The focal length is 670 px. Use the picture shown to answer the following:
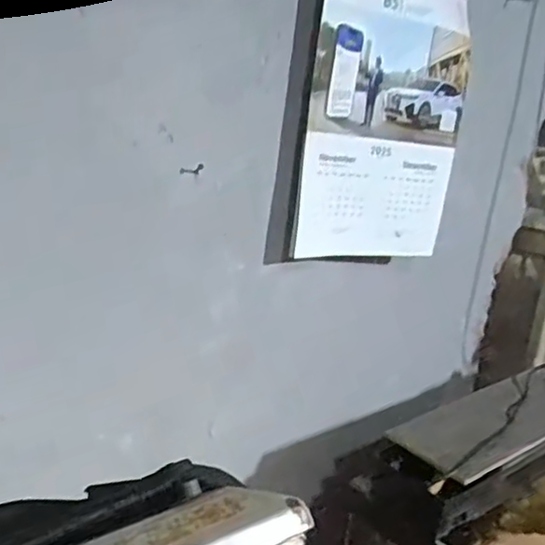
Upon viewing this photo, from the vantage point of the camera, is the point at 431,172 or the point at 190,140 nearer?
the point at 190,140

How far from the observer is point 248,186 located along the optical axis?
38.33 inches

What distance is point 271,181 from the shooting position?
1000 mm

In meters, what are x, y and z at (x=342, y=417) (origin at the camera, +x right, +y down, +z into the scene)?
(0.144, 0.303, 1.395)

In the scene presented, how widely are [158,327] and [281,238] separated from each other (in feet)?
0.757

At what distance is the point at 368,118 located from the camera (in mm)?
1024

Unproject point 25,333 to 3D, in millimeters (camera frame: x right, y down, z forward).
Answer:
(-357, 88, 950)

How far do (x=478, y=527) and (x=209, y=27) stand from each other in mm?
869

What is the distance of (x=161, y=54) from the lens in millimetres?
843

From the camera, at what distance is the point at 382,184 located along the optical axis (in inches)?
42.33

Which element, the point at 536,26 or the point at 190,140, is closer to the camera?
the point at 190,140

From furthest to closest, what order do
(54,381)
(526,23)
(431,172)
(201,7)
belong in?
(526,23) → (431,172) → (54,381) → (201,7)

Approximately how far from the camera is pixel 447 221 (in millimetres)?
1401

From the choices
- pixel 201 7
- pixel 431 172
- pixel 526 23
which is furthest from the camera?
pixel 526 23

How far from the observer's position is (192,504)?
1.194 feet

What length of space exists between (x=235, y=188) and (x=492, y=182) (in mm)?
669

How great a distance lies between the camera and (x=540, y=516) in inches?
50.53

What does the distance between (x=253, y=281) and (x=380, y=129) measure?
303 millimetres

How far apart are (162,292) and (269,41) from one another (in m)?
0.385

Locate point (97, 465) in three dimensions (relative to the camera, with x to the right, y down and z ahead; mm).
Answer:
(-270, 297, 1012)

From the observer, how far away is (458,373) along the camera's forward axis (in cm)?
158.4

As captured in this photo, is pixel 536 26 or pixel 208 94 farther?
pixel 536 26

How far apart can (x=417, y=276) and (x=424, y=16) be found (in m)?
0.552
